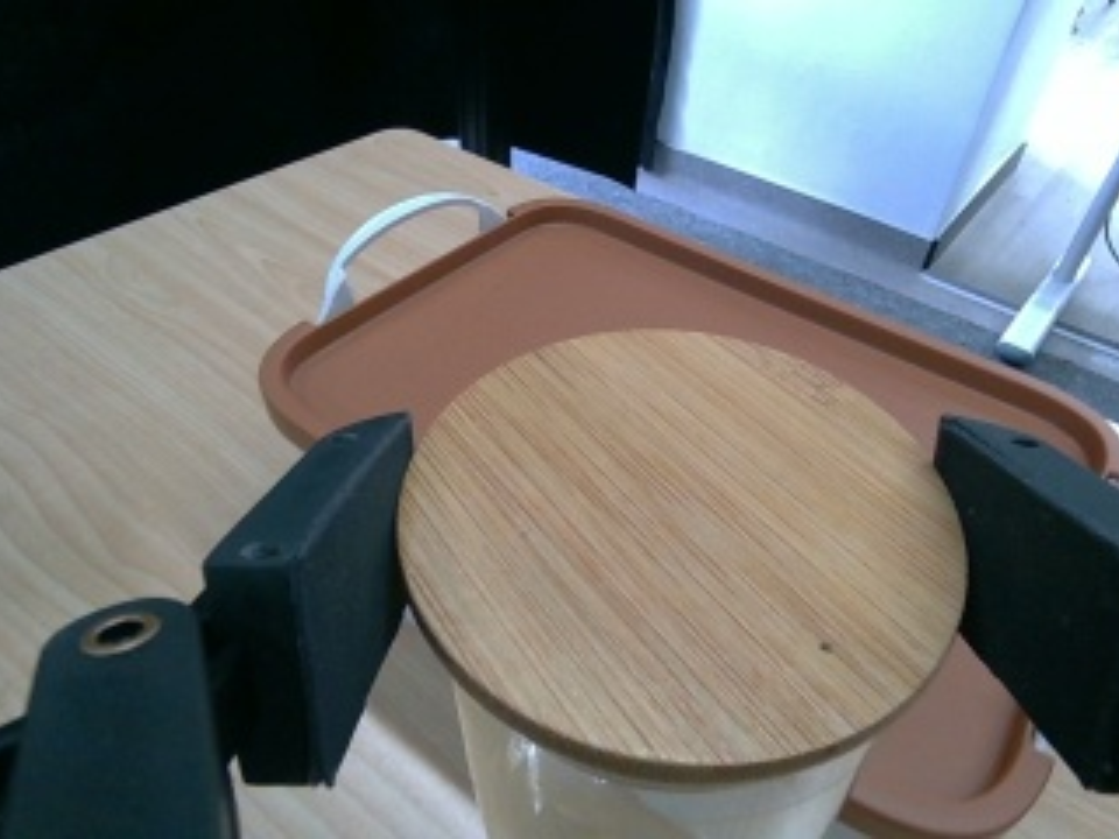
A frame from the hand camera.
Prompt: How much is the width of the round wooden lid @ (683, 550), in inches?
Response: about 2.2in

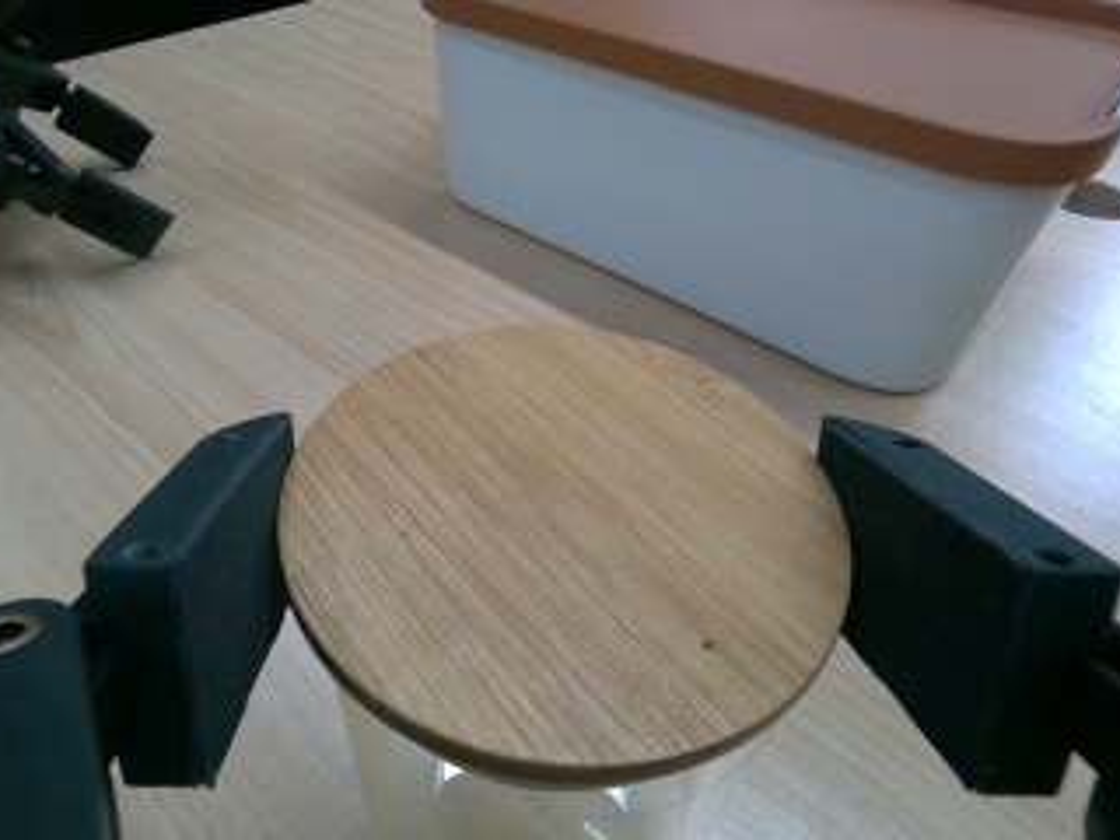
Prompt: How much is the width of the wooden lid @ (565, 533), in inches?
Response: about 2.2in

